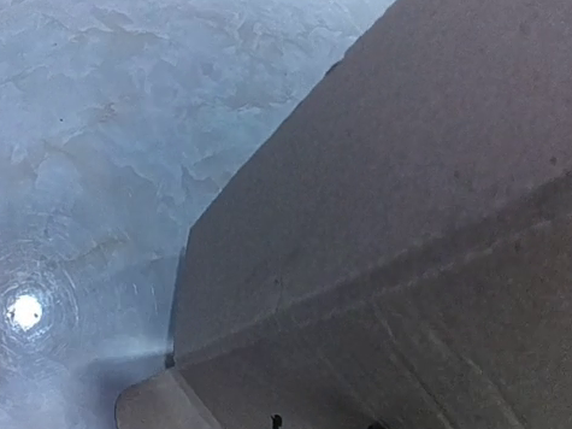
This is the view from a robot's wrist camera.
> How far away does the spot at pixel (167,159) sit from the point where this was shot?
Close to 229 millimetres.
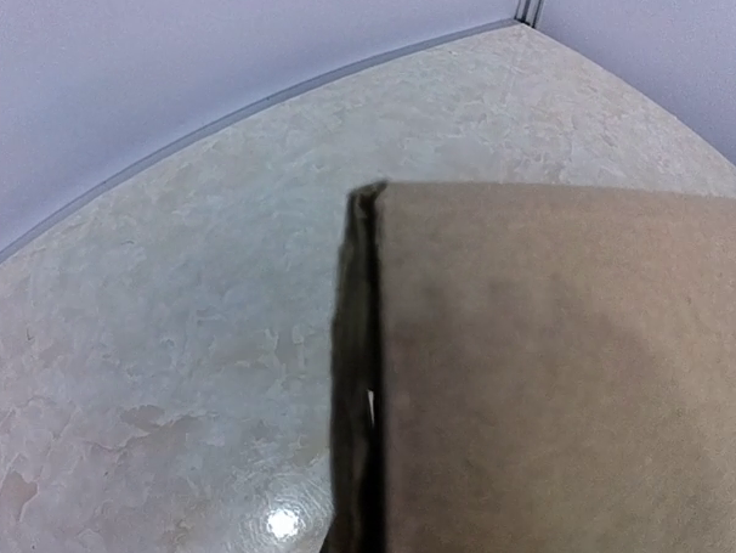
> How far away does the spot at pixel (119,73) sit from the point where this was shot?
Close to 293 millimetres.
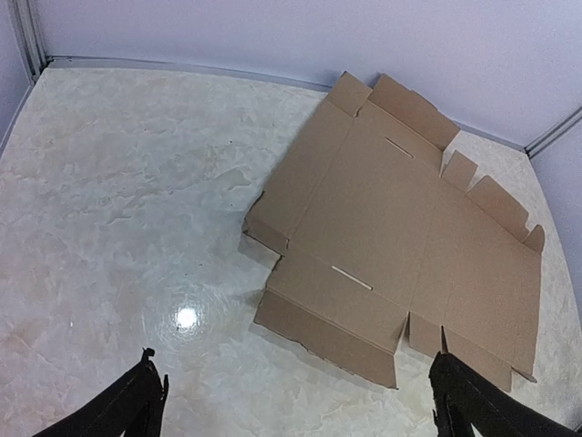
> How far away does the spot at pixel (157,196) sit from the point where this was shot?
Close to 351 millimetres.
